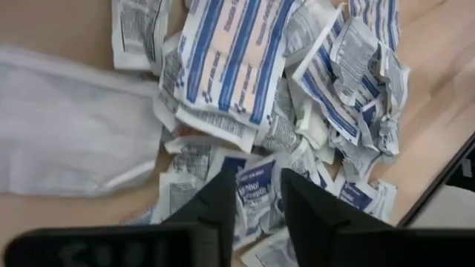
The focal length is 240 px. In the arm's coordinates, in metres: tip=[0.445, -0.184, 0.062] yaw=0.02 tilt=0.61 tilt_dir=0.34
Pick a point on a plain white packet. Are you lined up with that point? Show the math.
Plain white packet: pixel (82, 127)
Spot straight below the gripper: (230, 163)
Offset right in the image ≈ -0.067 m
Offset up in the image ≈ 0.024 m
Image right, in the arm's axes = (cos(yaw), sin(yaw)) = (cos(0.02), sin(0.02)) = (1.000, 0.020)
Image up, in the arm's axes = (-sin(yaw), cos(yaw)) = (-0.020, 1.000)
Move = offset right * image right + offset up * image up = -0.067 * (1.000, 0.020) + 0.024 * (-0.020, 1.000) = (-0.067, 0.023) m
New position = tip + move = (0.445, -0.184) + (-0.067, 0.023) = (0.378, -0.161) m
Distance to move = sqrt((-0.067)^2 + 0.023^2) = 0.071 m
Lined up (within 0.02 m)? 0.071 >= 0.02, so no
